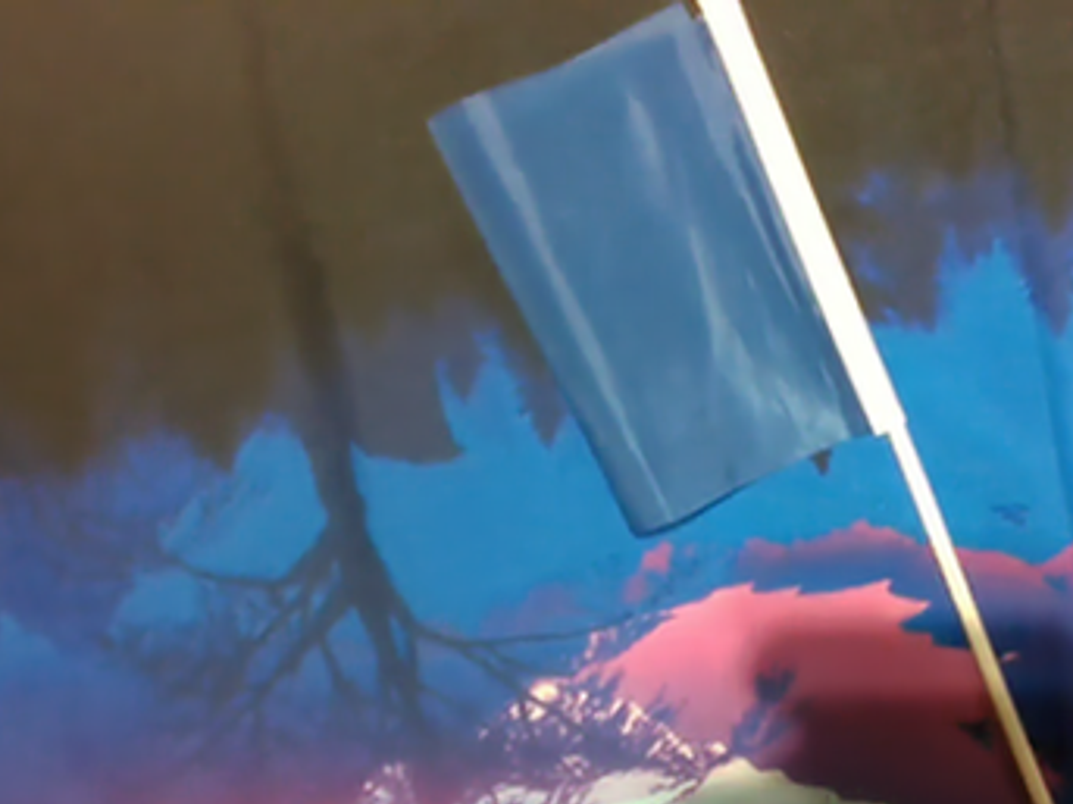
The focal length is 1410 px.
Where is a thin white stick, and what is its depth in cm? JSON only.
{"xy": [886, 417], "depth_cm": 45.8}
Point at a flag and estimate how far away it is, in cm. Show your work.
Position in the image: (599, 154)
Edge pixels: (562, 65), (755, 479)
Size in pixels = sqrt((755 - 562)^2 + (479 - 65)^2) = 457 px
Actual size ≈ 14.3 cm
Distance from the camera = focal length * actual size / size in pixels = 1410 * 14.3 / 457 = 44.1 cm
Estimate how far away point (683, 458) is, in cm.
46.0
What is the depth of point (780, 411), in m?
0.458
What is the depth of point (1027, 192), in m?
0.450
